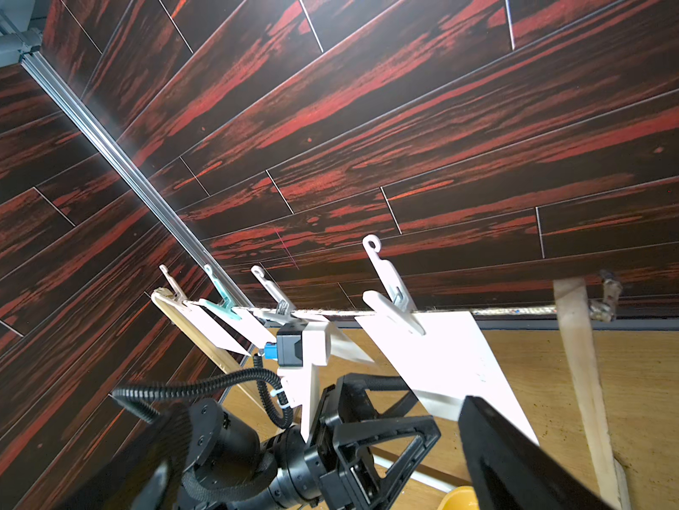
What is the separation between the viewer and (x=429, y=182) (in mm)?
515

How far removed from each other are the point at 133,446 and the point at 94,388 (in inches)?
34.89

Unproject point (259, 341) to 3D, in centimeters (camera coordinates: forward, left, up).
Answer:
(40.4, 11.6, -11.7)

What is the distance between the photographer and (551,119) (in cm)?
40.5

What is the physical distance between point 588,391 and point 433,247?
1.493 feet

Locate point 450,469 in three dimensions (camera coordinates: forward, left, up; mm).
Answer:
(509, -190, -346)

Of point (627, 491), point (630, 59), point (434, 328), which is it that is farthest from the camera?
point (627, 491)

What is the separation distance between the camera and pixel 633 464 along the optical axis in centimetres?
42.4

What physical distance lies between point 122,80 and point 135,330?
600 millimetres

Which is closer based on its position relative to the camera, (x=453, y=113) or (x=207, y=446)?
(x=207, y=446)

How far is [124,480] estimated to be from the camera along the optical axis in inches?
2.64

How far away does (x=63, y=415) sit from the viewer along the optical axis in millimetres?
635

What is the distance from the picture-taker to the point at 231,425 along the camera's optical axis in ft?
0.762

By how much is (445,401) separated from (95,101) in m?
0.961

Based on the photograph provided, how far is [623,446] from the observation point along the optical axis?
0.441 meters

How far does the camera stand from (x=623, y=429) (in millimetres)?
454

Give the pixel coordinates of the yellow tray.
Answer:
(457, 496)

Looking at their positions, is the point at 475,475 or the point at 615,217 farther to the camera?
the point at 615,217
